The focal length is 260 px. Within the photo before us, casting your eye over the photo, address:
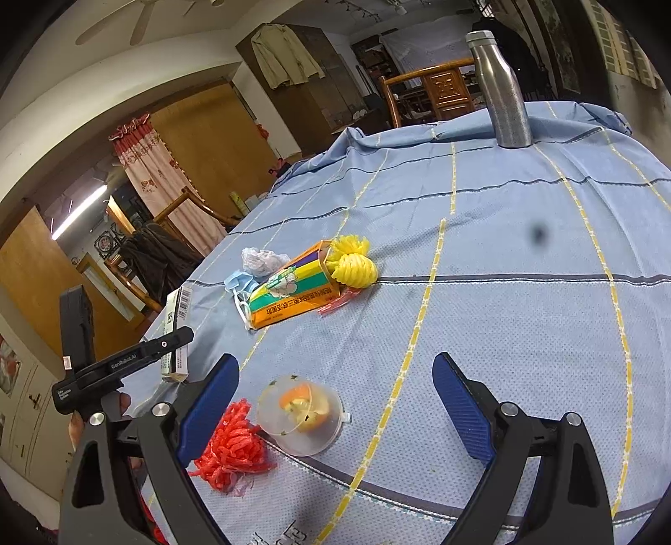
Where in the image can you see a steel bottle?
(501, 92)

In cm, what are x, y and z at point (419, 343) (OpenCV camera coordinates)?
(5.6, 4.0, 16.9)

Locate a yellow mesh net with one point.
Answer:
(352, 262)

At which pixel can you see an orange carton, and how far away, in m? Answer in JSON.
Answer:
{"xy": [289, 289], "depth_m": 0.250}

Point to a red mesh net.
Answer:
(234, 444)

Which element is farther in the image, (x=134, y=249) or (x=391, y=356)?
(x=134, y=249)

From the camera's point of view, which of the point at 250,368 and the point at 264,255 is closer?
the point at 250,368

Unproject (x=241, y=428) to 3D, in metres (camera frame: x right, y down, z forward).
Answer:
(-0.064, 0.095, 0.144)

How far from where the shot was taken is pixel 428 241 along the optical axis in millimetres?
243

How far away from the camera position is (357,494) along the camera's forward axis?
0.110 metres

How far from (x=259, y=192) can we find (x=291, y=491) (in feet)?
8.212

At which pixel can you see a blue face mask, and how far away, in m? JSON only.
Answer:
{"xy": [239, 283], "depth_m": 0.313}

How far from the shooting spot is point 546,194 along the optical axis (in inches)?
7.90

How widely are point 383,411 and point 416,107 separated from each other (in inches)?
149.53

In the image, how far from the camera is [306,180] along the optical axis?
2.162 ft

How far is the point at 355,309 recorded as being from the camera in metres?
0.224

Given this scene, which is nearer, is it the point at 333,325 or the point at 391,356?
the point at 391,356

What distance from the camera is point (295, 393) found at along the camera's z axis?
14.7cm

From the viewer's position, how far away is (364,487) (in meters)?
0.112

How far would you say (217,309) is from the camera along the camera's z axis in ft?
1.148

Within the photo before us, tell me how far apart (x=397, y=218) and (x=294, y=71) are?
7.513 ft

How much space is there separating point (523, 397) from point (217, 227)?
2147mm

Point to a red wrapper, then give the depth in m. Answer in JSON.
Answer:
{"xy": [337, 302], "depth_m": 0.236}
